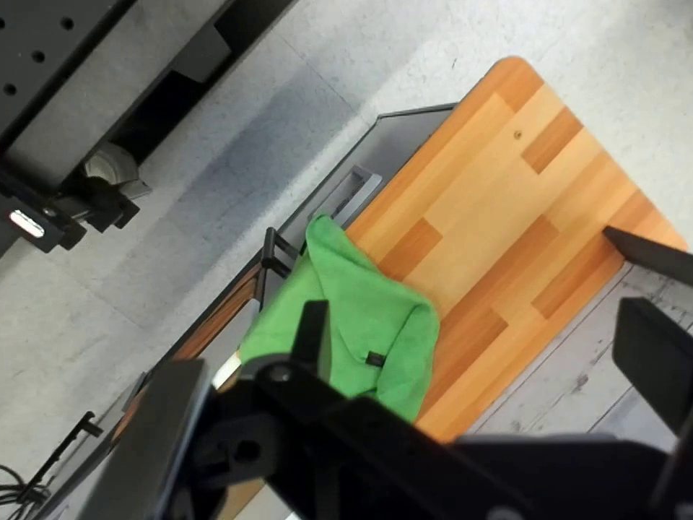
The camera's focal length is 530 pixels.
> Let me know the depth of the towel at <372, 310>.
About 51.4cm from the camera.
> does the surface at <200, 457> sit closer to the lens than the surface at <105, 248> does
Yes
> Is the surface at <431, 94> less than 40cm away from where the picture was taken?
No
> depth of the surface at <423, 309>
Roughly 50.3cm.
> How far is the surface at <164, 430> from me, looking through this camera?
Approximately 9.7cm.
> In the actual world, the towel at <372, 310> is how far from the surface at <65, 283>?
The distance is about 75.9cm.
